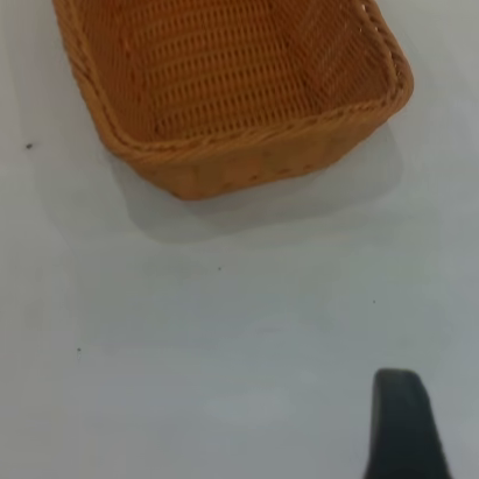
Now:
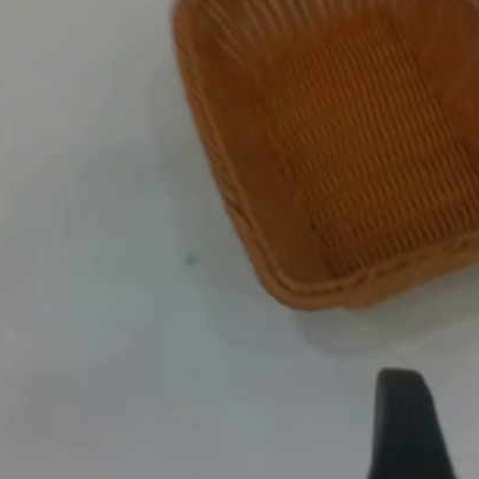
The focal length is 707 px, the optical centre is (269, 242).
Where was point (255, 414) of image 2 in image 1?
[76, 284]
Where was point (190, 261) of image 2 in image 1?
[29, 144]
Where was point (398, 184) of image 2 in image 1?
[240, 102]
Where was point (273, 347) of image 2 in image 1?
[102, 228]
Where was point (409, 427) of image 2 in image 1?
on the gripper
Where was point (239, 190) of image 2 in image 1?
[89, 60]
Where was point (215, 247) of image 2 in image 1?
[56, 135]
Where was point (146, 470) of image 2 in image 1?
out of view
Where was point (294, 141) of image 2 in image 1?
[148, 53]
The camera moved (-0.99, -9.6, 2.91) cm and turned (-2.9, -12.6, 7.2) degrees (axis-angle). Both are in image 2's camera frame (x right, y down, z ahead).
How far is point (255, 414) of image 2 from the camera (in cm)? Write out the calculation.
Same point in image 1: (76, 284)
Lens distortion: small
With the camera's turn undone = (76, 284) rotated by (2.9, 12.6, -7.2) degrees = (240, 261)
Parallax in y = 261 - 414 = -153 px
Pixels from centre = 261 - 242 = 19 px
Depth = (focal length * move down - pixels from centre * move ahead) / parallax = (707 * (-9.6) - 19 * 2.91) / (-153) = (-6787.2 - 55.29) / (-153) = -6842.49 / (-153) = 44.7 cm
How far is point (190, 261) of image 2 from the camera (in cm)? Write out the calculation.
Same point in image 1: (29, 144)
Lens distortion: small
With the camera's turn undone = (29, 144) rotated by (2.9, 12.6, -7.2) degrees = (179, 133)
Parallax in y = 133 - 261 = -128 px
Pixels from centre = 133 - 242 = -109 px
Depth = (focal length * move down - pixels from centre * move ahead) / parallax = (707 * (-9.6) - (-109) * 2.91) / (-128) = (-6787.2 - (-317.19)) / (-128) = -6470.01 / (-128) = 50.5 cm
